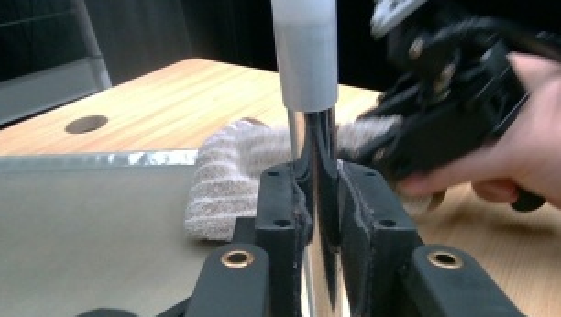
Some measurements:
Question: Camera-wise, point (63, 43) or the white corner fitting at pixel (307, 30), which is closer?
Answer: the white corner fitting at pixel (307, 30)

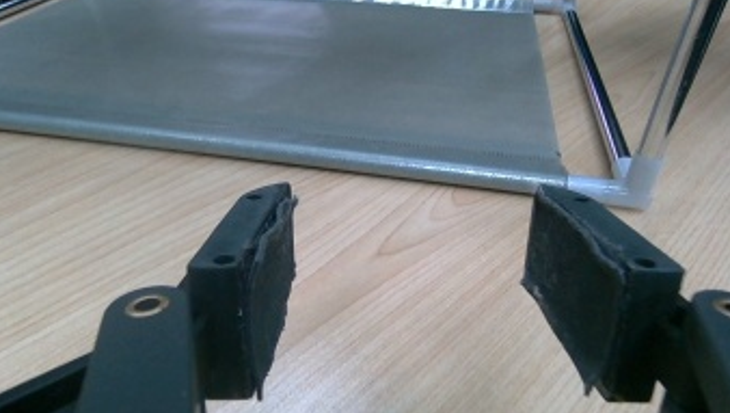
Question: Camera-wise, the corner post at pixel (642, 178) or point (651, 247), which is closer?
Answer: point (651, 247)

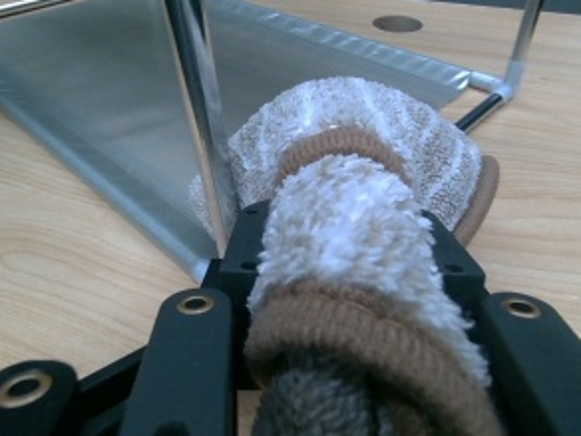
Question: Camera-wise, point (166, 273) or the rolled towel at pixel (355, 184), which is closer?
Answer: the rolled towel at pixel (355, 184)

